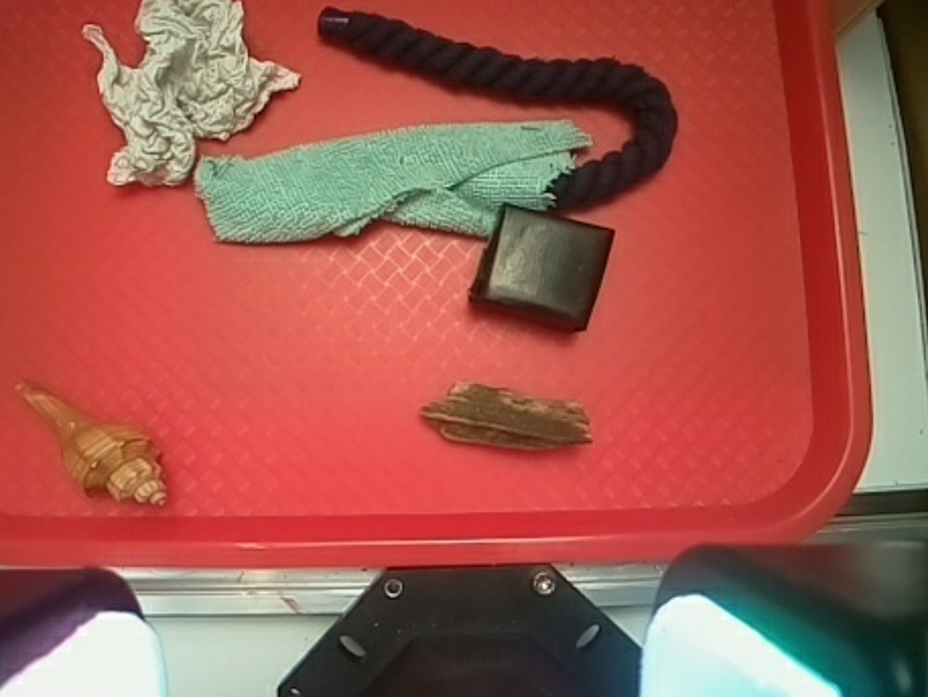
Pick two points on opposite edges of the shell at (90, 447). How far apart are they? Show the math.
Real span ≈ 2.4 cm
Edges: (75, 481), (101, 424)
Span in pixels = √((101 - 75)² + (481 - 424)²) = 63 px
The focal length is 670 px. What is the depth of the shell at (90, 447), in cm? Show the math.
Depth = focal length · real span / span in pixels = 670 · 2.4 / 63 = 25.5 cm
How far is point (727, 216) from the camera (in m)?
0.274
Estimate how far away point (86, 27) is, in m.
0.282
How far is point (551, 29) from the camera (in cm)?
28.0
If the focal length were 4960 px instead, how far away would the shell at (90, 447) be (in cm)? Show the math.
Depth = focal length · real span / span in pixels = 4960 · 2.4 / 63 = 189.0 cm
